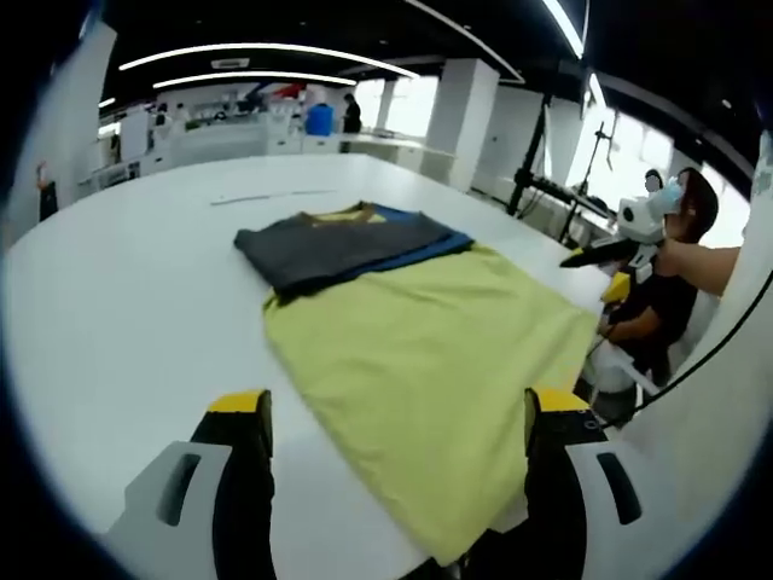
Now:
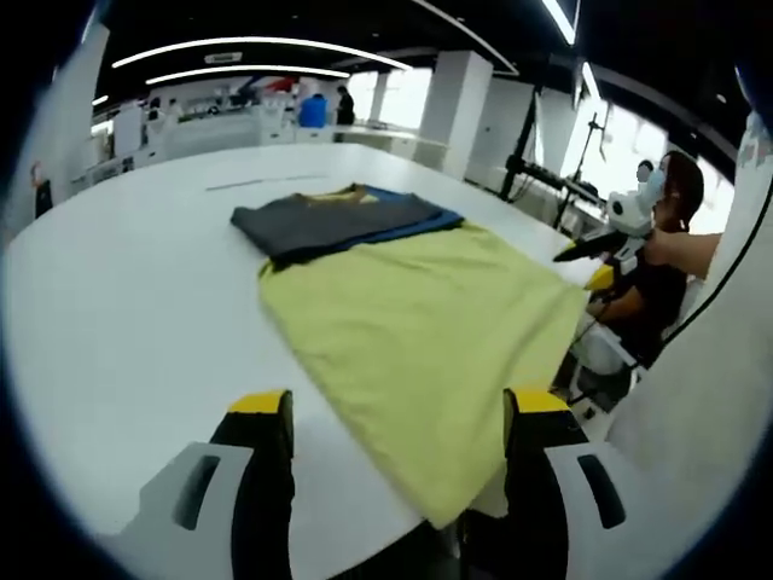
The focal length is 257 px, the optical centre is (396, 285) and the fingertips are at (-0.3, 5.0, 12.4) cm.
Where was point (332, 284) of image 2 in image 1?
[340, 319]
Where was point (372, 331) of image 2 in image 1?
[380, 372]
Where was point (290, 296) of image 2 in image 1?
[297, 333]
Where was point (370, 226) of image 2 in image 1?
[377, 252]
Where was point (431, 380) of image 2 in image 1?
[441, 421]
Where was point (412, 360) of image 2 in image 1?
[422, 402]
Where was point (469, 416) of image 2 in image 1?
[479, 450]
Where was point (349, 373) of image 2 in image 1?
[359, 419]
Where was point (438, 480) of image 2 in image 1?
[446, 519]
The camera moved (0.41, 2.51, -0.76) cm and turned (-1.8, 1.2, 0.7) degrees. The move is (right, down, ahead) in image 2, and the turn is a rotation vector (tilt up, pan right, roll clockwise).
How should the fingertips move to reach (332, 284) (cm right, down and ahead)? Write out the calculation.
In image 1: (340, 319)
Lens distortion: small
Corrected for the turn = (340, 319) rotated by (1.8, -1.2, -0.7) degrees = (335, 312)
Shift in y = 312 - 284 = 28 px
Pixels from centre = 312 - 285 = 27 px
Depth = (focal length × move down - pixels from centre × move ahead) / shift = (257 × 2.51 - 27 × (-0.76)) / 28 = (645.07 - (-20.52)) / 28 = 665.59 / 28 = 23.8 cm
Right of the camera = (x - centre x) × depth / focal length = (332 - 396) × 23.8 / 257 = -5.9 cm
Down from the camera = (y - centre y) × depth / focal length = (284 - 285) × 23.8 / 257 = -0.1 cm
From the fingertips = (right, down, depth) - fingertips = (-5.9, -0.1, 23.8) - (-0.3, 5.0, 12.4) = (-5.6, -5.1, 11.4) cm
Would closing now pinch that exact spot? no
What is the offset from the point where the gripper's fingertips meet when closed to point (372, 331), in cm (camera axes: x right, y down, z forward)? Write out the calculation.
In image 1: (380, 372)
Lens distortion: too large to triangulate
Depth by eye ≈ 19.8 cm
Right of the camera = (x - centre x) × depth / focal length = (372 - 396) × 19.8 / 257 = -1.8 cm
Down from the camera = (y - centre y) × depth / focal length = (331 - 285) × 19.8 / 257 = 3.5 cm
From the fingertips = (right, down, depth) - fingertips = (-1.8, 3.5, 19.8) - (-0.3, 5.0, 12.4) = (-1.5, -1.5, 7.4) cm
Would closing now pinch that exact spot? no
